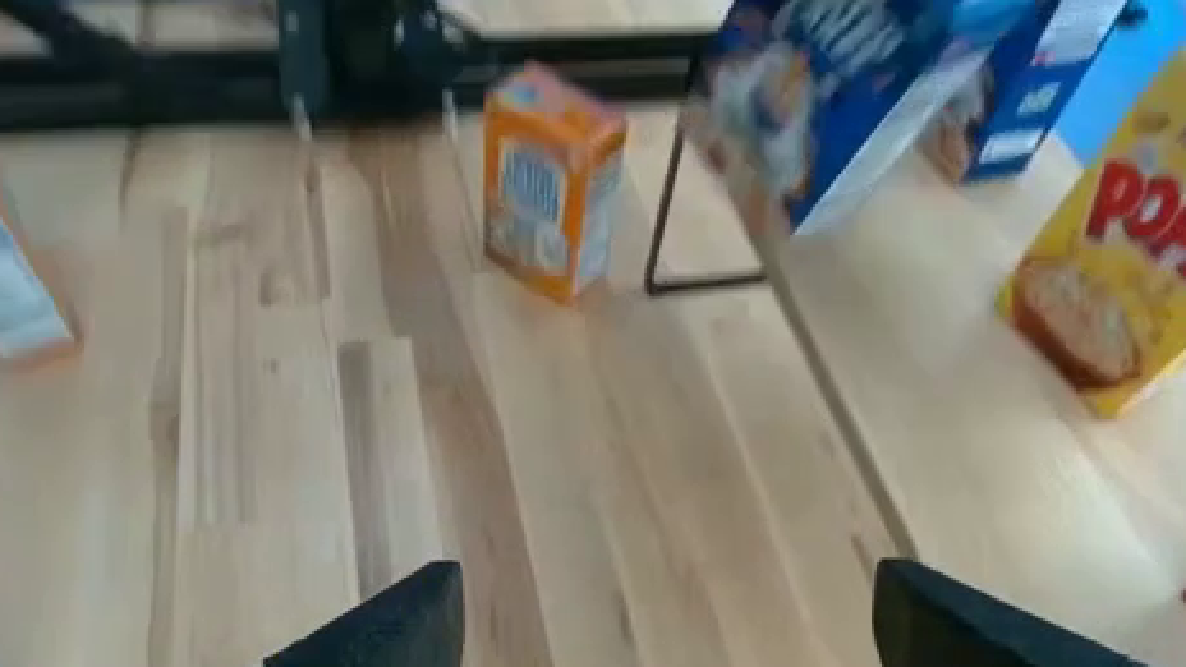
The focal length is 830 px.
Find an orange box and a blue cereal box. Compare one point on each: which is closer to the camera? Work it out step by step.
Orange box: pixel (553, 134), depth ≈ 44.9 cm
Blue cereal box: pixel (837, 65), depth ≈ 28.1 cm
Comparison: 28.1 < 44.9
Closer to the camera: blue cereal box
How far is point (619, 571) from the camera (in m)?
0.441
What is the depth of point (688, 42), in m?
0.699
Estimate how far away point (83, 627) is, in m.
0.393
